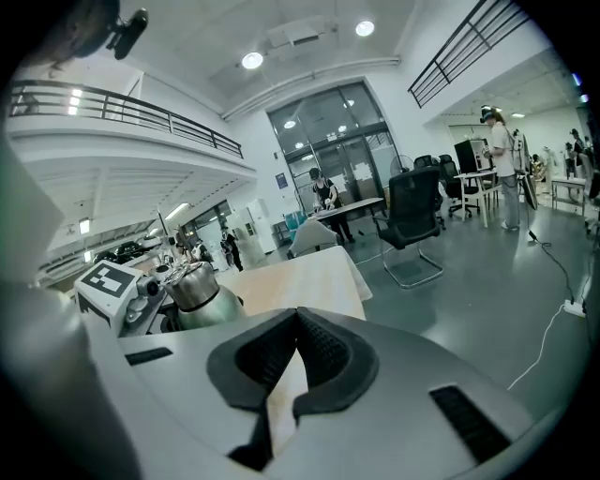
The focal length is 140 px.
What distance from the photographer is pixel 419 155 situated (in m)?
3.078

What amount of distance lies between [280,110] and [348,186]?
3.498 metres

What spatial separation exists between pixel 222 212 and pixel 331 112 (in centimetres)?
513.4

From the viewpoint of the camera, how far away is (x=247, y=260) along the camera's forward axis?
4418 mm

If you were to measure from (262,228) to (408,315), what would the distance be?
4.083m

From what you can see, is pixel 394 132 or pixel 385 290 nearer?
pixel 385 290

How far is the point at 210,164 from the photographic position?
2.418 m

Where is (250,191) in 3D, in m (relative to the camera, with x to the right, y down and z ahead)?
(-1.560, -1.544, 4.494)

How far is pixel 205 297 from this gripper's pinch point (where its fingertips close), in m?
0.142

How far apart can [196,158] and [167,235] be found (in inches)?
61.02

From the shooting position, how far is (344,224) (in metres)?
2.778

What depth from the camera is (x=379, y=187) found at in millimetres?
3931

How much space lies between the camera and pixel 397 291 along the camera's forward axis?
44.11 inches

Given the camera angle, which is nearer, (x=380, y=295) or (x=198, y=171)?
(x=380, y=295)

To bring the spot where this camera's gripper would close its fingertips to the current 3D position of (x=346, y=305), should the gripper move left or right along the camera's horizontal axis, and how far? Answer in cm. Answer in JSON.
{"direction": "right", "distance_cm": 11.8}

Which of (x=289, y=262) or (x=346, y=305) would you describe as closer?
(x=346, y=305)

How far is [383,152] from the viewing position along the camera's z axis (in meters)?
3.667

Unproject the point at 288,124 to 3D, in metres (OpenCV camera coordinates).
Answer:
(-0.298, -3.752, 3.933)

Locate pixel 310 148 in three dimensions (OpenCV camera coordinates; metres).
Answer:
(0.422, -2.801, 4.004)

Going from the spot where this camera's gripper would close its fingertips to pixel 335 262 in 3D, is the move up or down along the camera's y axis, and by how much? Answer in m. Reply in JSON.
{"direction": "down", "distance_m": 0.037}

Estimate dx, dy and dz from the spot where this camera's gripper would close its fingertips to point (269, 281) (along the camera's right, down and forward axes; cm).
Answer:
(-10.5, 12.5, 44.4)

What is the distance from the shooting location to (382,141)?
3.591 meters

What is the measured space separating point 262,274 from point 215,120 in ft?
16.812

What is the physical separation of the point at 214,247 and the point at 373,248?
5.114 meters

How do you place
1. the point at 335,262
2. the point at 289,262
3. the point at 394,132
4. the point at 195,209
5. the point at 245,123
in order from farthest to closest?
1. the point at 195,209
2. the point at 245,123
3. the point at 394,132
4. the point at 289,262
5. the point at 335,262

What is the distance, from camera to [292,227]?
3702mm

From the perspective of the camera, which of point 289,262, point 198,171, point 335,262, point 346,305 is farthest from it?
point 198,171
